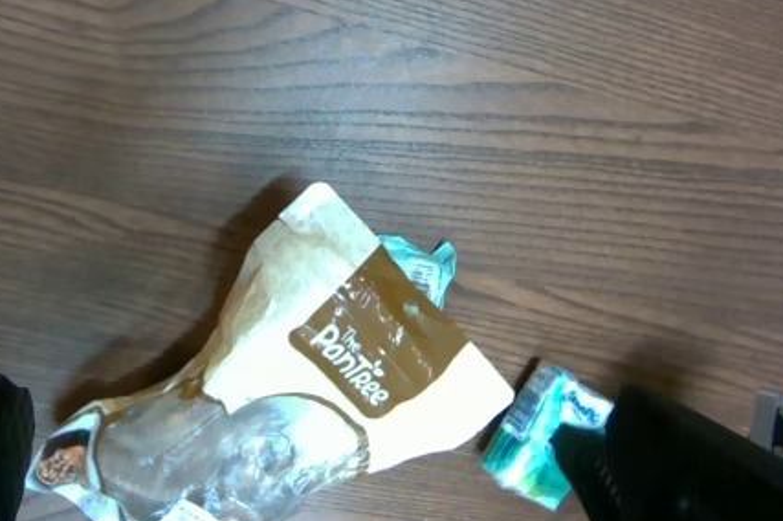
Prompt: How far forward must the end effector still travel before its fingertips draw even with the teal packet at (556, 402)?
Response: 7.7 in

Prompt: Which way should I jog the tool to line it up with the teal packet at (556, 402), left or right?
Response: Right

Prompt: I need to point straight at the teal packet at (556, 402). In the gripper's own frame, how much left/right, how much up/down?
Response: 5.8 in to the right, 7.6 in down

